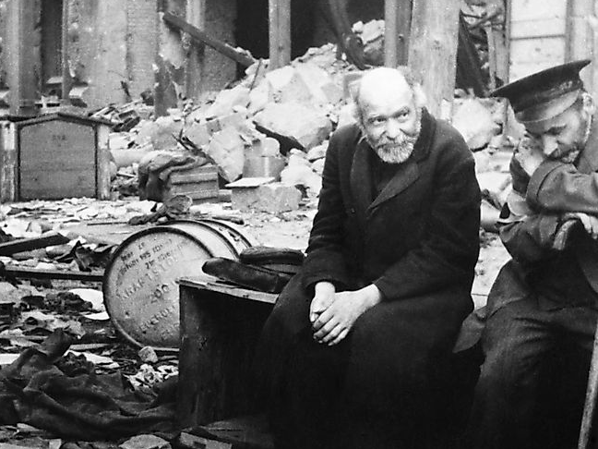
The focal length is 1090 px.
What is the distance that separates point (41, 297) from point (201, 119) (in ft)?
27.7

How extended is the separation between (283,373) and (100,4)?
16226 millimetres

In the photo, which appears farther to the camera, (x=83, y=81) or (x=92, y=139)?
(x=83, y=81)

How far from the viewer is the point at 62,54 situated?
71.4ft

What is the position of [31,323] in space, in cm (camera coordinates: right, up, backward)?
(-199, -74, -801)

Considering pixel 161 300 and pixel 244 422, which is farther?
pixel 161 300

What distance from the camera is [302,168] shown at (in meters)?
14.9

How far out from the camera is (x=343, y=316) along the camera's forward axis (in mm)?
4397

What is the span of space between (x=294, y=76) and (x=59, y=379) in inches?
440

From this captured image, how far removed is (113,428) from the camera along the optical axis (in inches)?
212

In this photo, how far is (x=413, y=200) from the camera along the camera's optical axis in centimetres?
452

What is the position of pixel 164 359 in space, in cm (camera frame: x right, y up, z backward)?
(-83, -84, -671)

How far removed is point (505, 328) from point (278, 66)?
43.7 ft

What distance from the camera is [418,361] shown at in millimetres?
4358

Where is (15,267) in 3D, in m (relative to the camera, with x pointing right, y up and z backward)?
(-2.60, -0.40, -9.82)

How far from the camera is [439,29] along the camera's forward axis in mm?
10137

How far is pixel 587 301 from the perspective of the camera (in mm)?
3999

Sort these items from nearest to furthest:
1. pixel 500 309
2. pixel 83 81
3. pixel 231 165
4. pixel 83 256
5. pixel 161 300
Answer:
pixel 500 309 < pixel 161 300 < pixel 83 256 < pixel 231 165 < pixel 83 81

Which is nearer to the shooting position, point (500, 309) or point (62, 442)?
point (500, 309)

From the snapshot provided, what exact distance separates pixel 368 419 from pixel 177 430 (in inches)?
51.8

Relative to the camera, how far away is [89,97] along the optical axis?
66.2 ft

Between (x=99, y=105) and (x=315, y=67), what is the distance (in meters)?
5.11

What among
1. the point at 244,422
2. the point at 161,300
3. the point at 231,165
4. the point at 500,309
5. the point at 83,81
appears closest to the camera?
the point at 500,309
